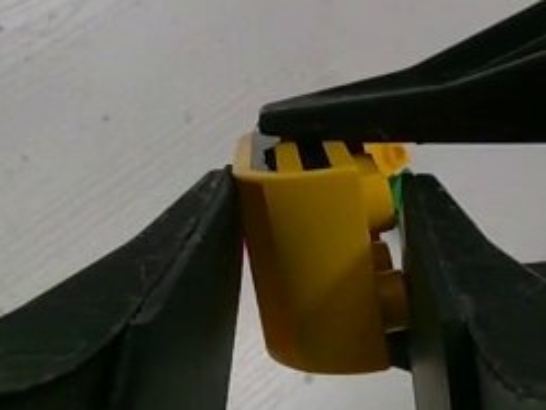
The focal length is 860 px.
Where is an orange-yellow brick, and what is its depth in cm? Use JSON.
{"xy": [314, 283], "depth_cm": 13.0}
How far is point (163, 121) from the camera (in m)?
0.356
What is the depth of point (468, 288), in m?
0.092
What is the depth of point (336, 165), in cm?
13.3
